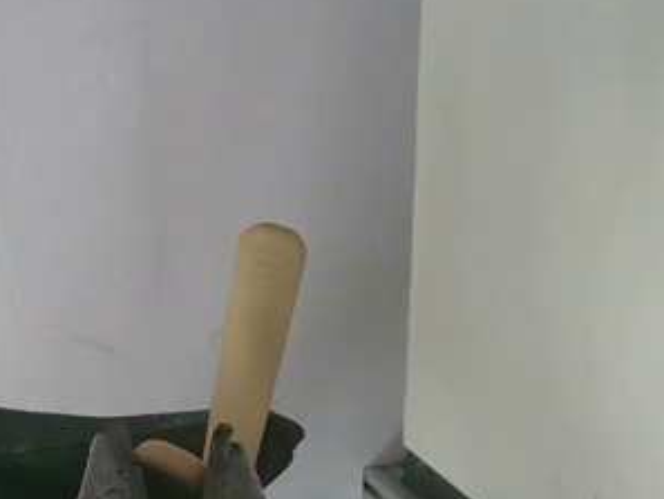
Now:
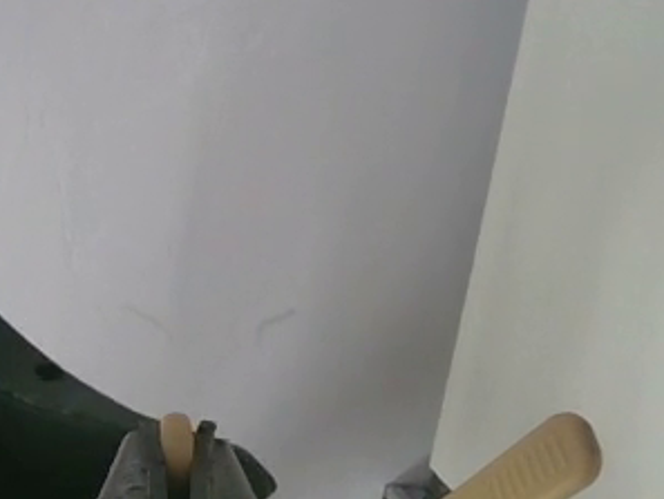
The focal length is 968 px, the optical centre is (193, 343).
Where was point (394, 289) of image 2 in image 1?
[339, 277]
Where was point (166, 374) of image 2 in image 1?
[127, 398]
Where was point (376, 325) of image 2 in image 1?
[327, 315]
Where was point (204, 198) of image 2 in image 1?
[136, 219]
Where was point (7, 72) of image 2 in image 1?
out of view
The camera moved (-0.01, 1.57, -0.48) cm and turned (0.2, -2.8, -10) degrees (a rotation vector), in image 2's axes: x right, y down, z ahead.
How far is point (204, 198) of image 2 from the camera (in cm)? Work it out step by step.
Match in image 1: (136, 219)
Lens distortion: small
Corrected for the turn = (136, 219) rotated by (-0.2, 2.8, 10) degrees = (205, 219)
Parallax in y = 219 - 198 = 21 px
Pixels from centre = 219 - 343 = -124 px
Depth = (focal length · move down - pixels from centre · move ahead) / parallax = (968 · 1.57 - (-124) · (-0.48)) / 21 = (1519.76 - 59.52) / 21 = 1460.24 / 21 = 69.5 cm
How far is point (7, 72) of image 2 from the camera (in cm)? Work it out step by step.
Match in image 1: out of view, so can't triangulate
Depth ≈ 66.6 cm
